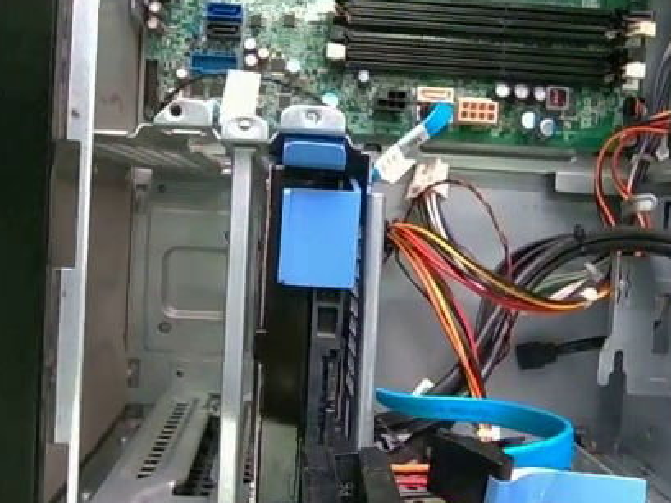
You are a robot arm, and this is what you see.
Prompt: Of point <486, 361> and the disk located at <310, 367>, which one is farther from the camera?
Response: point <486, 361>

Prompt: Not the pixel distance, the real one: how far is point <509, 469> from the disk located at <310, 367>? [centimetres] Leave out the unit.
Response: 6.7

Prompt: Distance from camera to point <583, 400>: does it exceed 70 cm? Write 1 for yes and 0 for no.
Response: 0

